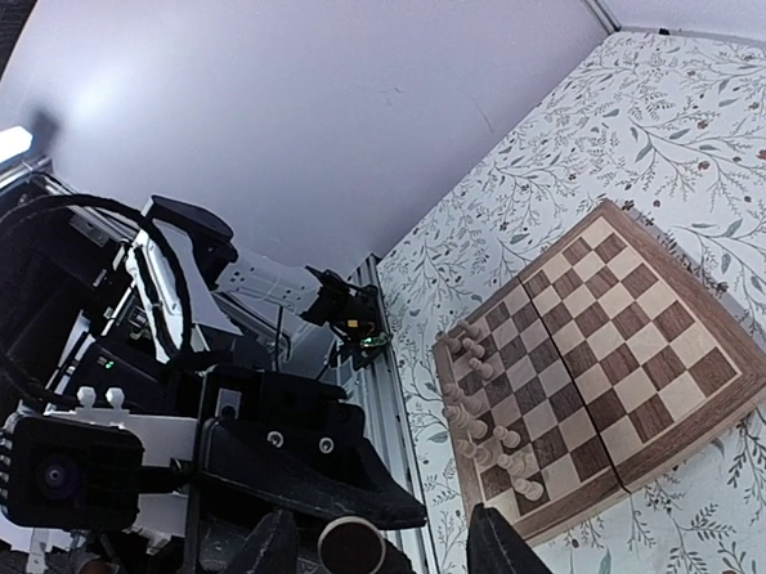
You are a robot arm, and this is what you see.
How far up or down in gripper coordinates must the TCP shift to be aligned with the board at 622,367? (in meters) You'd move 0.097m down.
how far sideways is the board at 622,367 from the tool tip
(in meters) Estimate: 0.207m right.
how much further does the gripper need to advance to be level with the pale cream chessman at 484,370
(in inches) 12.5in or so.
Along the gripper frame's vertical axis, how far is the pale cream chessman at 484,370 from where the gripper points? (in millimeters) You'd move 165mm down.
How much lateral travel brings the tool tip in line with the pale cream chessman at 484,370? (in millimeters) For the pale cream chessman at 484,370: 117mm right.
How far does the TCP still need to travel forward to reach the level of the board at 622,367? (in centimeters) Roughly 21.0cm.
